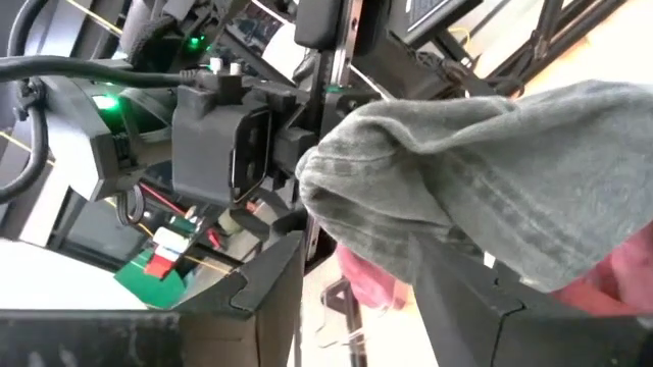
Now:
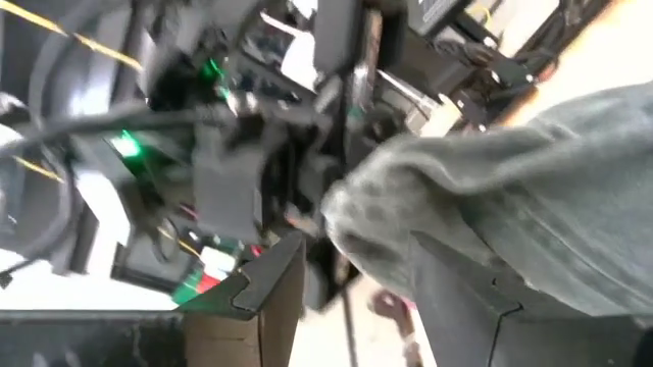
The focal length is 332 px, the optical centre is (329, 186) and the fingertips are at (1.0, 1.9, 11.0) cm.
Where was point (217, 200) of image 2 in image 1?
[194, 159]
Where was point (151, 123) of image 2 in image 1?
[133, 77]
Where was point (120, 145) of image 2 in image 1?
[100, 100]
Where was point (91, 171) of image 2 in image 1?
[64, 121]
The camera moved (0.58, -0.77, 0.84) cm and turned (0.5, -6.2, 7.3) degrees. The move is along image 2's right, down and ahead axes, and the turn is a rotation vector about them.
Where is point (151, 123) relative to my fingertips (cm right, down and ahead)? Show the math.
Match in image 1: (133, 77)
Lens distortion: small
Corrected for the turn = (133, 77) rotated by (-0.5, 6.2, -7.3) degrees = (168, 108)
Parallax in x = 168 − 151 = 17 px
Pixels from centre = 168 − 329 = -161 px
Depth = (focal length × move right − pixels from centre × move ahead) / parallax = (332 × 0.58 − (-161) × 0.84) / 17 = (192.56 − (-135.24)) / 17 = 327.8 / 17 = 19.3 cm
Right of the camera ≈ -10.5 cm
Down from the camera ≈ -3.7 cm
From the fingertips = (right, down, depth) − fingertips = (-10.5, -3.7, 19.3) − (1.0, 1.9, 11.0) = (-11.5, -5.6, 8.3) cm
If I closed now, would that point be between the fingertips? no
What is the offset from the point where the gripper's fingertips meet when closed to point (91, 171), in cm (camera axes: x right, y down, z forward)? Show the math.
Match in image 1: (64, 121)
Lens distortion: small
Corrected for the turn = (64, 121) rotated by (-0.5, 6.2, -7.3) degrees = (113, 158)
Parallax in x = 113 − 91 = 22 px
Pixels from centre = 113 − 329 = -216 px
Depth = (focal length × move right − pixels from centre × move ahead) / parallax = (332 × 0.58 − (-216) × 0.84) / 22 = (192.56 − (-181.44)) / 22 = 374 / 22 = 17.0 cm
Right of the camera ≈ -12.4 cm
Down from the camera ≈ -0.8 cm
From the fingertips = (right, down, depth) − fingertips = (-12.4, -0.8, 17.0) − (1.0, 1.9, 11.0) = (-13.4, -2.7, 6.0) cm
If I closed now, would that point be between the fingertips? no
